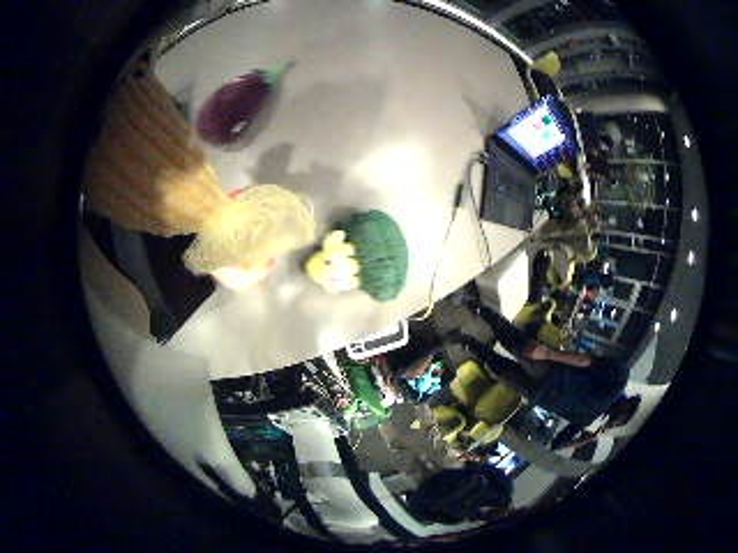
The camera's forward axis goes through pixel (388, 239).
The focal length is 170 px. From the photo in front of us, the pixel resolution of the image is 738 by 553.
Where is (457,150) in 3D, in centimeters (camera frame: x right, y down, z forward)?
(16.8, -20.5, 40.4)

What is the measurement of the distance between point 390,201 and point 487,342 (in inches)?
90.28

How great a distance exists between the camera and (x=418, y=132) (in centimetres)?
35.2

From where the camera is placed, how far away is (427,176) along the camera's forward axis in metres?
0.372

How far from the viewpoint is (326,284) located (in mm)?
261

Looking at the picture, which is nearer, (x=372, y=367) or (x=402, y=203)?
(x=402, y=203)

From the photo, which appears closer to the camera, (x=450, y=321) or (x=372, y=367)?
(x=372, y=367)

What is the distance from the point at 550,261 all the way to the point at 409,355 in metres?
2.269

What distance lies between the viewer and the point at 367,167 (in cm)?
31.4

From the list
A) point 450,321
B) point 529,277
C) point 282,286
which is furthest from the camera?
point 529,277

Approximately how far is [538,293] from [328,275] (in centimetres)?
272.5

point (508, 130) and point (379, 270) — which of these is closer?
point (379, 270)

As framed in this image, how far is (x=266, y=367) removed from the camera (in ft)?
0.832

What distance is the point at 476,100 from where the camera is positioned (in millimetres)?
422

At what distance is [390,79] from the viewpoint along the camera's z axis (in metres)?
0.309

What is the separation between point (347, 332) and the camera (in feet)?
1.070

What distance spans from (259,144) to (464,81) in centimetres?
57.1

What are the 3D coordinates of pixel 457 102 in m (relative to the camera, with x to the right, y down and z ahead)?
(0.182, -0.356, 0.392)

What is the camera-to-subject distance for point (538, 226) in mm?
649

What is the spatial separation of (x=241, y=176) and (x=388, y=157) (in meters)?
0.274

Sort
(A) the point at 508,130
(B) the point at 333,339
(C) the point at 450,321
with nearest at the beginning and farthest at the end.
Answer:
(B) the point at 333,339 < (A) the point at 508,130 < (C) the point at 450,321

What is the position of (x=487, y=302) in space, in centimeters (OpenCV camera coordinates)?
(84.8, 64.2, 134.8)

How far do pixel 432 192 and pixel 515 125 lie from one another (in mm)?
326
